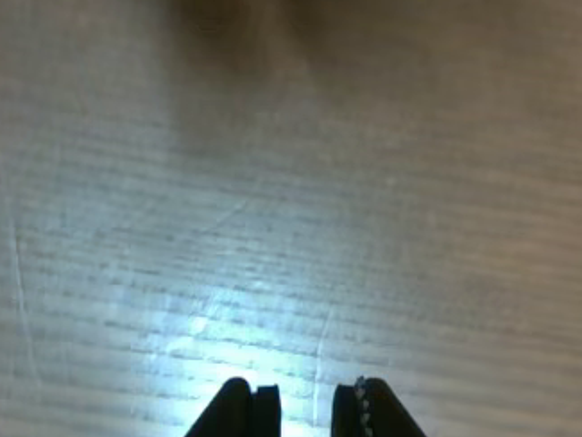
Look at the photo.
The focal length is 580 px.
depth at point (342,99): 16 centimeters.
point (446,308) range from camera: 18 centimeters.
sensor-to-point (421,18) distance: 15 centimeters.
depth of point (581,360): 19 centimeters.
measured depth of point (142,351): 17 centimeters.
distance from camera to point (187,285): 17 centimeters.
